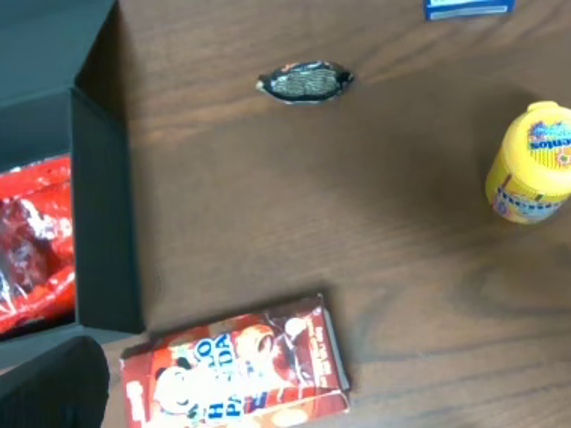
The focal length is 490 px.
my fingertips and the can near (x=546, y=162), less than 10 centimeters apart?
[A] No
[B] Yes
[A]
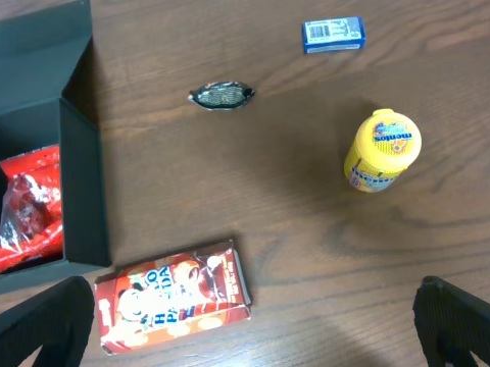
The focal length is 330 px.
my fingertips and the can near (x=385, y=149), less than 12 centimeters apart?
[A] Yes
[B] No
[B]
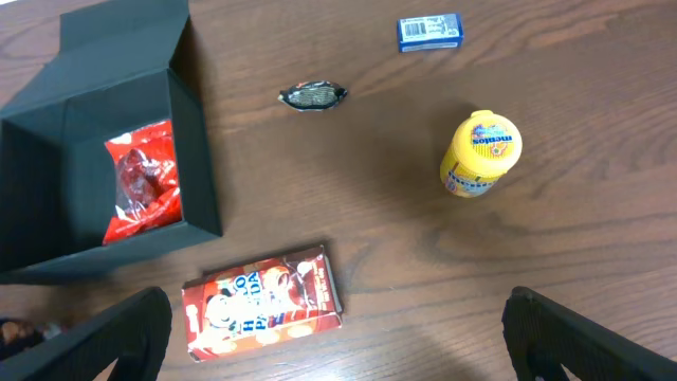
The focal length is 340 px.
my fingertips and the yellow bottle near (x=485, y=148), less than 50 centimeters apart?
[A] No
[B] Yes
[B]
